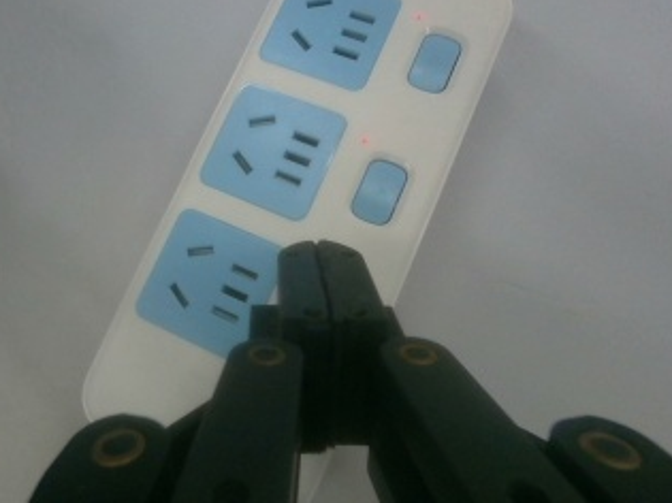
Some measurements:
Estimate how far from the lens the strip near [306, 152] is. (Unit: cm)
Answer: 13.3cm
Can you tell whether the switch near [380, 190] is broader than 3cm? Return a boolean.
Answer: false
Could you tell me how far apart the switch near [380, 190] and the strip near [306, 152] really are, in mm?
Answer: 24mm
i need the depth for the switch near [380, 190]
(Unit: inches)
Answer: 5.1in
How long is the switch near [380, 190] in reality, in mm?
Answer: 19mm
